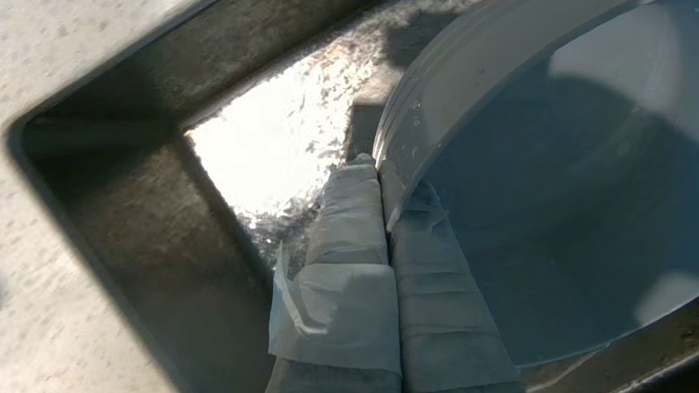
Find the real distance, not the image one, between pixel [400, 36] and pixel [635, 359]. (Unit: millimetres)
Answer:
414 millimetres
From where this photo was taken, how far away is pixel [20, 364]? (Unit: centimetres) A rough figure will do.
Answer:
25 centimetres
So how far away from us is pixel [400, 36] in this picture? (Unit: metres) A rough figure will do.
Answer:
0.44 metres
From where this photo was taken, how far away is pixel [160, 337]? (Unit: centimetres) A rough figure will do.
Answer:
26 centimetres
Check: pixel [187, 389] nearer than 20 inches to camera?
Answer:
Yes
